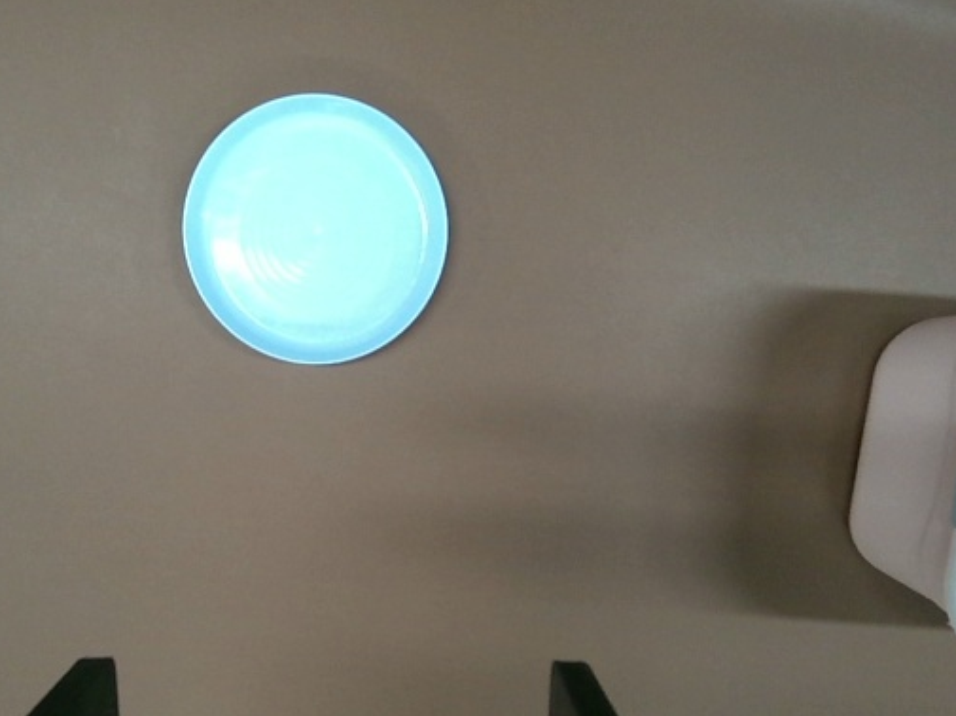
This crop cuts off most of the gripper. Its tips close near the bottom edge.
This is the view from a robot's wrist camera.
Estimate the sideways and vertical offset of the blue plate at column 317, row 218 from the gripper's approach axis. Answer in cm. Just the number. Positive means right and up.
-3.5, 17.7
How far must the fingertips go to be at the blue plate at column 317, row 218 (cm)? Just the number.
42.0
